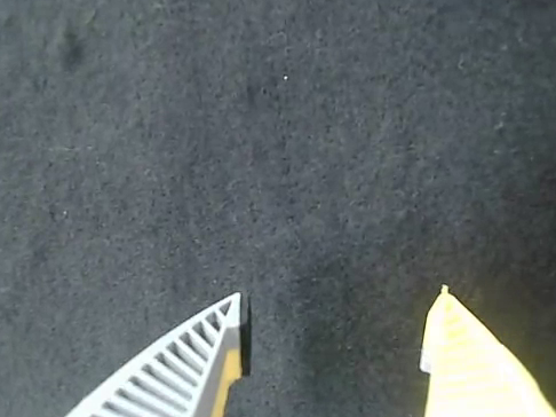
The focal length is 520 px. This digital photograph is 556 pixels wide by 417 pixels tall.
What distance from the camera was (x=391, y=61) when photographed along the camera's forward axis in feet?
0.449

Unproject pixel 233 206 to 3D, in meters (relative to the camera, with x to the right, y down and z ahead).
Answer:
(-0.012, 0.000, 0.144)

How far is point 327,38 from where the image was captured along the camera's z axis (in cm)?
14.1

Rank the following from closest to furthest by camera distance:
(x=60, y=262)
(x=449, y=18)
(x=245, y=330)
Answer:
(x=245, y=330) < (x=449, y=18) < (x=60, y=262)

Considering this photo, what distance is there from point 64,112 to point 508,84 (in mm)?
124

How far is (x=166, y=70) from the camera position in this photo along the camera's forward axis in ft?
0.496

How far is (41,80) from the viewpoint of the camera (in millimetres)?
160

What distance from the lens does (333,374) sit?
0.135 metres

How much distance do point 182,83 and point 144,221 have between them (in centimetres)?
4.1

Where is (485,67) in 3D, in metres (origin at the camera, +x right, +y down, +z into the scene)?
(0.051, -0.035, 0.132)

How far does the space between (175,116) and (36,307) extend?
0.072m

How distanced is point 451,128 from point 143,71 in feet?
0.286

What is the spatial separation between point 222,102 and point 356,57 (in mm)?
38

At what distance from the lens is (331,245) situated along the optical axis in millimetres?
137

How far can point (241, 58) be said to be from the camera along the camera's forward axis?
146 millimetres

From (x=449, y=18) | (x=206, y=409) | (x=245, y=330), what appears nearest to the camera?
(x=206, y=409)

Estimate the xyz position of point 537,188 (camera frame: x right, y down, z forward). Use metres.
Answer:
(0.062, -0.005, 0.127)

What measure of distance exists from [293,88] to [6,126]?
91mm

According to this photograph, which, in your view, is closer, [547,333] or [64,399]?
[547,333]

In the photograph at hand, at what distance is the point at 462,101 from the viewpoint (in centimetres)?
13.2

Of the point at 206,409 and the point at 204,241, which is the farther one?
the point at 204,241

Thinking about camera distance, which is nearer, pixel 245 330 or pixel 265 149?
pixel 245 330

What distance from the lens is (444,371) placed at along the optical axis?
0.090 metres
